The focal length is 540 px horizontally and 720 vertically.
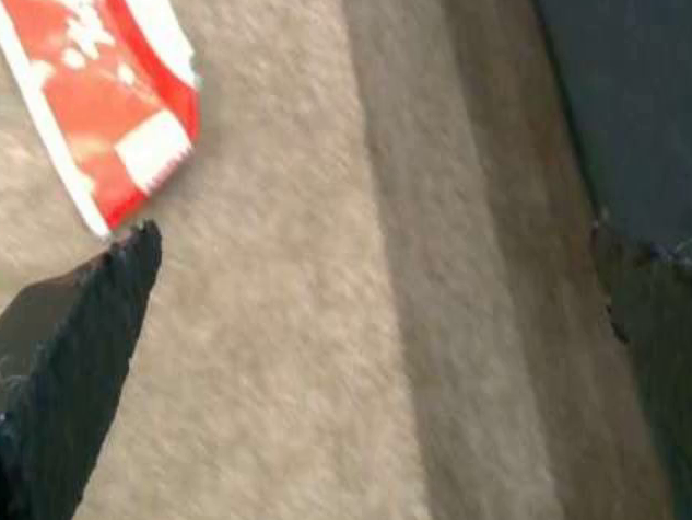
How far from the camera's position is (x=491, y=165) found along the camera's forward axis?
0.507 metres

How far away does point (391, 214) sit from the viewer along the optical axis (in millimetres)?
436

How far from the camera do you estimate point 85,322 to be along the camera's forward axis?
8.9 cm

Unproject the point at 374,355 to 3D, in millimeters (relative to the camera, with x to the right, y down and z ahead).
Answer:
(20, 52, 390)

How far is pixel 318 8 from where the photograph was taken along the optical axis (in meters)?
0.468

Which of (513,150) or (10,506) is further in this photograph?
(513,150)

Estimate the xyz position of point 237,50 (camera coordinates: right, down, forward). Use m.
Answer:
(-0.085, -0.123, 0.415)

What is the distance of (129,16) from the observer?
32.2 cm

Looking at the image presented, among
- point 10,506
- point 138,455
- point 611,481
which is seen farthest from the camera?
point 611,481

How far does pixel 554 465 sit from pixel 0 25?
0.464 m

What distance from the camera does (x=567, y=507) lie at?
43.4cm

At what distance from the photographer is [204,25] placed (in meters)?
0.408

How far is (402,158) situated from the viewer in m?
0.459

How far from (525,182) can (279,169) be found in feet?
0.840

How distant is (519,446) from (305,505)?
18.8 centimetres

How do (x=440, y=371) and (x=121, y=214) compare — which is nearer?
(x=121, y=214)

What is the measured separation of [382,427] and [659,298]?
286 mm

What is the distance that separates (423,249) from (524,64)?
0.242m

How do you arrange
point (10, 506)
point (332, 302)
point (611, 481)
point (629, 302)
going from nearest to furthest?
point (10, 506), point (629, 302), point (332, 302), point (611, 481)

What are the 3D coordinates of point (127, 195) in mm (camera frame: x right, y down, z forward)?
(-134, -30, 323)

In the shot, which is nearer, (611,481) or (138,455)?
(138,455)

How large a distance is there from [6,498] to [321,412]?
29.6cm

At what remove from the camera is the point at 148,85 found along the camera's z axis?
0.334m
